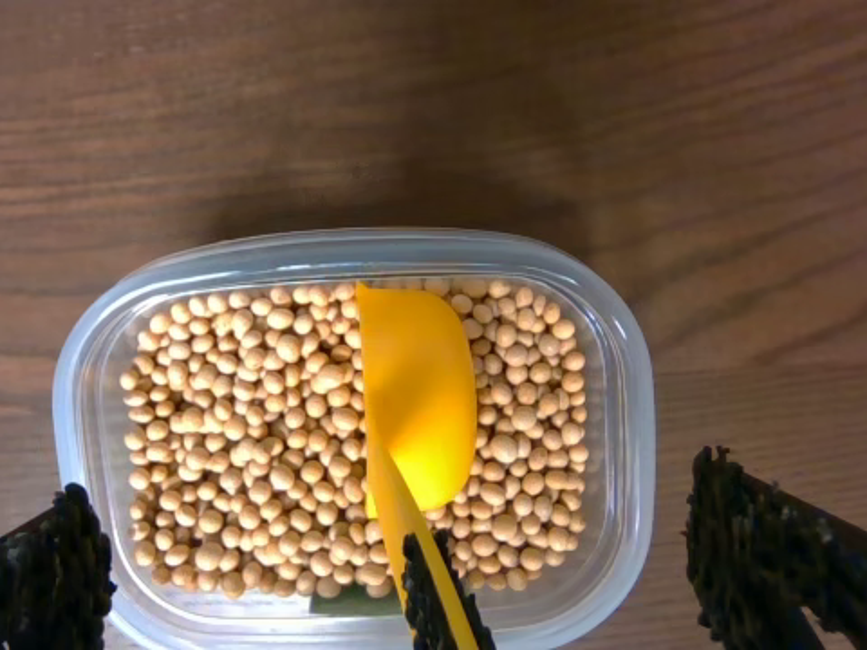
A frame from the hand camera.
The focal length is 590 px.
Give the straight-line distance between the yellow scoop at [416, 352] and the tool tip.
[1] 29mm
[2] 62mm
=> [2]
